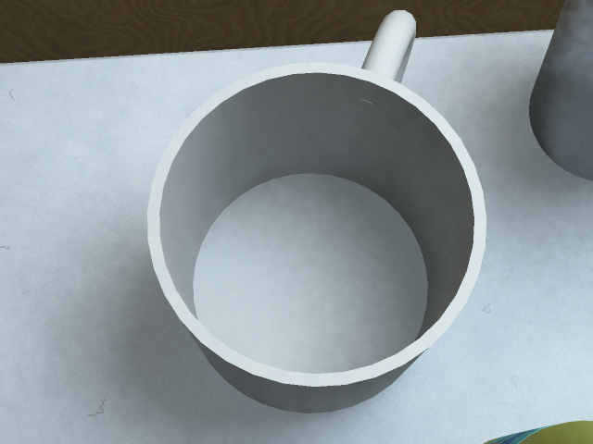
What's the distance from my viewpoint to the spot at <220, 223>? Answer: 29.7 cm
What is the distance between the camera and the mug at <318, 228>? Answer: 29.7 cm
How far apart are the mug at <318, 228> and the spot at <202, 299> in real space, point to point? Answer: 4.6 cm
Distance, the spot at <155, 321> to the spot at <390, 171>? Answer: 9.2 cm
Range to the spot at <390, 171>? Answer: 27.4 cm
